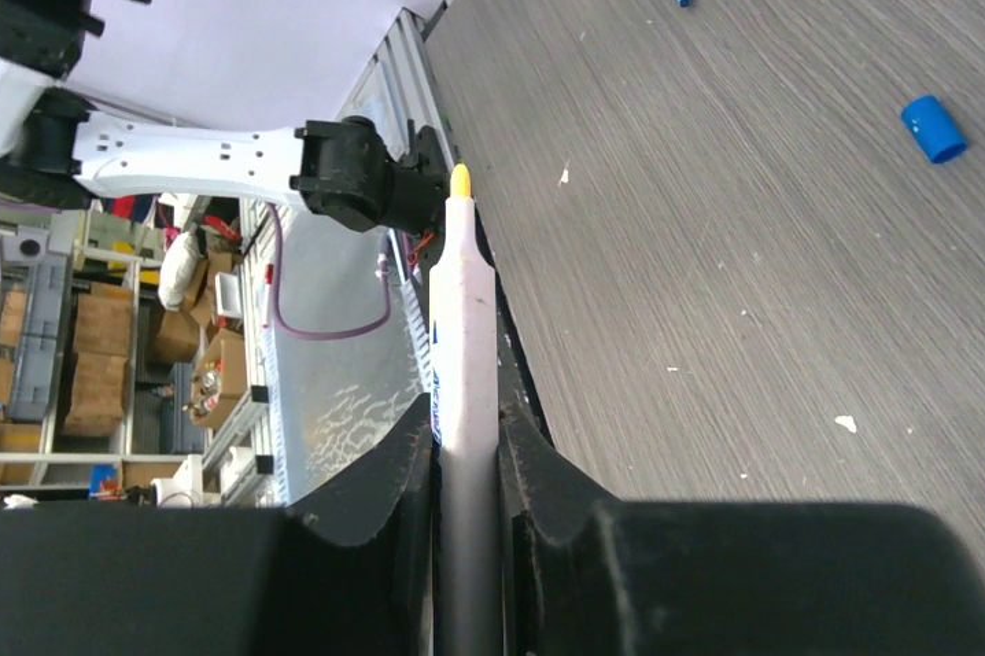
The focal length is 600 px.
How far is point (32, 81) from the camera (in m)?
0.37
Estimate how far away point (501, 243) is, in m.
0.54
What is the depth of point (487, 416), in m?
0.11
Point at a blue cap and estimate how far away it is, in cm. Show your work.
Pixel: (930, 124)
Edge pixels: (914, 100), (953, 158)
Size in pixels = sqrt((953 - 914)^2 + (158 - 100)^2) = 70 px
Physical size ≈ 3.4 cm
Distance = focal length * physical size / size in pixels = 600 * 3.4 / 70 = 29.1 cm
